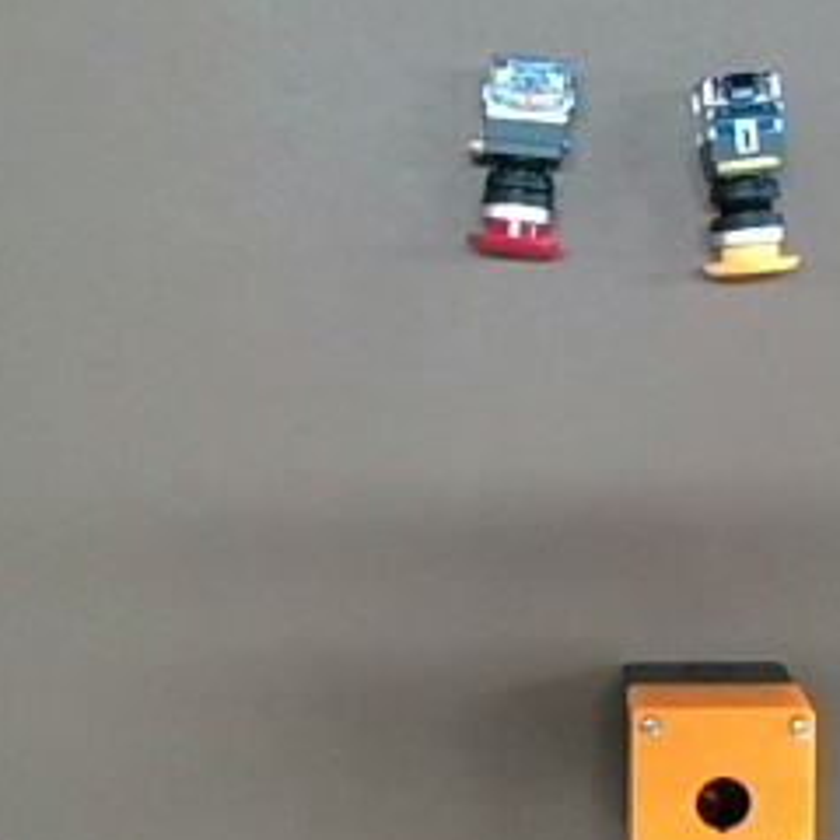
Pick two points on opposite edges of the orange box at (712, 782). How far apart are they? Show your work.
Real size ≈ 7.3 cm
Opposite edges: (628, 782), (813, 782)
Apparent size = 813 - 628 = 185 px
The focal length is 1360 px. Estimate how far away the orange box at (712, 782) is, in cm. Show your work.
Distance = focal length × real size / apparent size = 1360 × 7.3 / 185 = 53.7 cm
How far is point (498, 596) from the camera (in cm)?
59.3
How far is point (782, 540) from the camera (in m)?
0.586
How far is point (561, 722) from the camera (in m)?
0.598
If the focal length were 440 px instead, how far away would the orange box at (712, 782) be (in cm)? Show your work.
Distance = focal length × real size / apparent size = 440 × 7.3 / 185 = 17.4 cm
